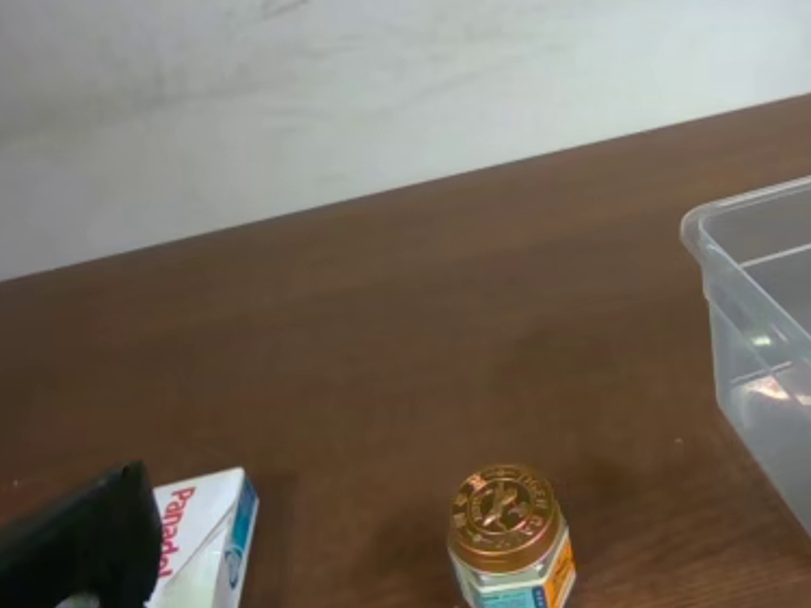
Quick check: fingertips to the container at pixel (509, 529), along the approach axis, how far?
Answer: 10.0 centimetres.
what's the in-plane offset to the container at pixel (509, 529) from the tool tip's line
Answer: 0.2 centimetres to the right; 11.7 centimetres down.
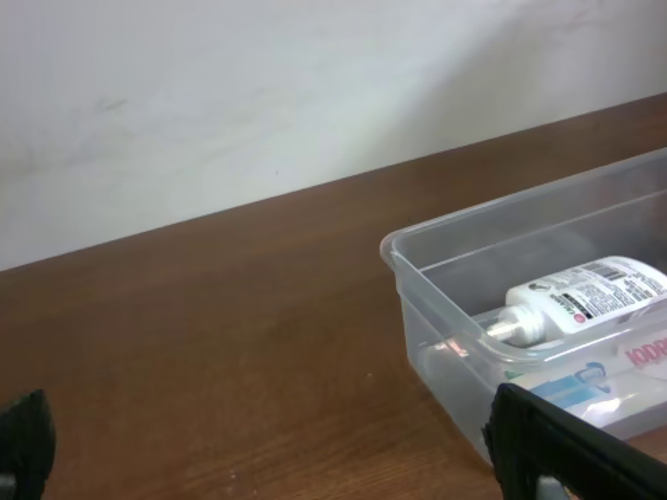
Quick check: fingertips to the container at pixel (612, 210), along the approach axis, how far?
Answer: 25.3 centimetres.
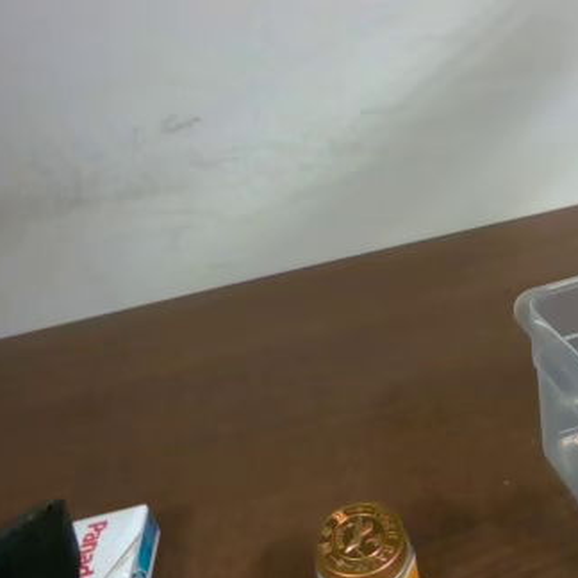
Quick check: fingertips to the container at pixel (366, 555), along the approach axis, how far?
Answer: 9.9 centimetres.
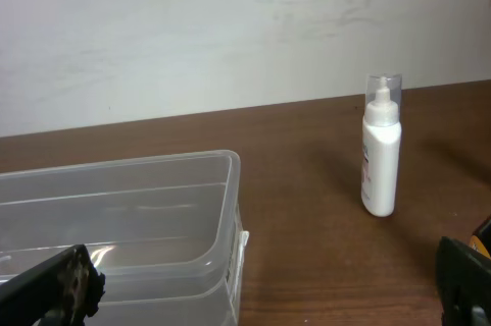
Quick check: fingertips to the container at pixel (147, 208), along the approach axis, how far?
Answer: 19.6 centimetres.
